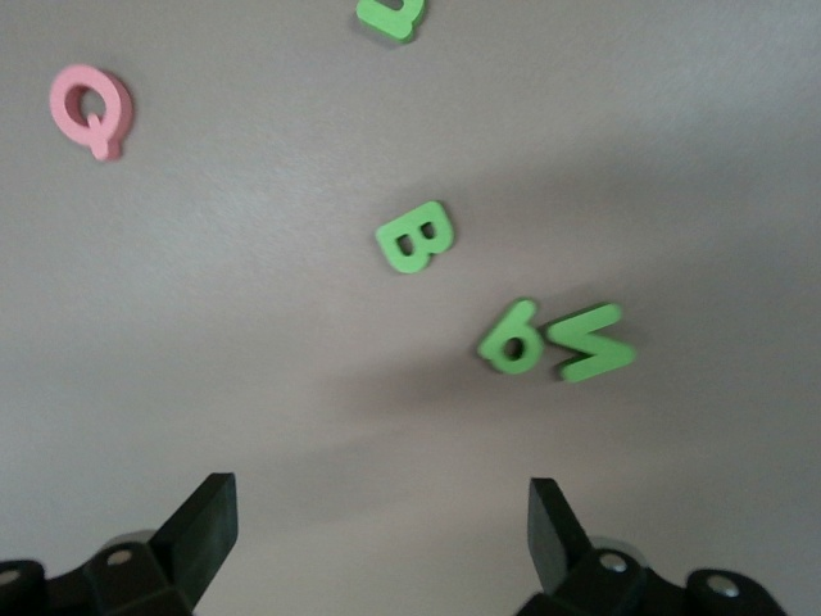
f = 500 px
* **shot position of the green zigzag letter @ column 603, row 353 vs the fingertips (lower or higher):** Higher
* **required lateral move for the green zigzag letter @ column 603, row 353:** Right
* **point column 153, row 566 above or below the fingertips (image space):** Below
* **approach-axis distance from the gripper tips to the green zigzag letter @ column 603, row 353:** 0.06 meters
